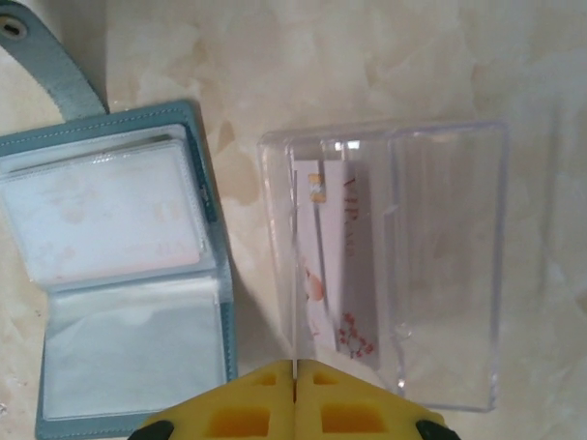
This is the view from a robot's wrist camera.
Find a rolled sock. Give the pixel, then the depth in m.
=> No rolled sock visible
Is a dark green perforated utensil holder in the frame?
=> No
